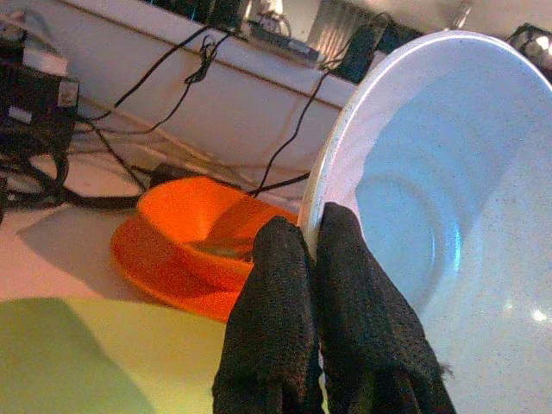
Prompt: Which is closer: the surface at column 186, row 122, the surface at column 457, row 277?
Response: The surface at column 457, row 277

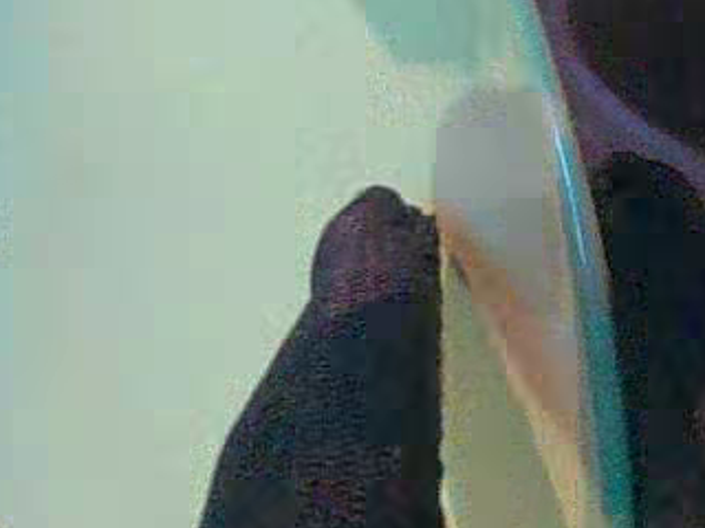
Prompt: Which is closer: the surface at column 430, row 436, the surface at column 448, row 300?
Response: The surface at column 430, row 436

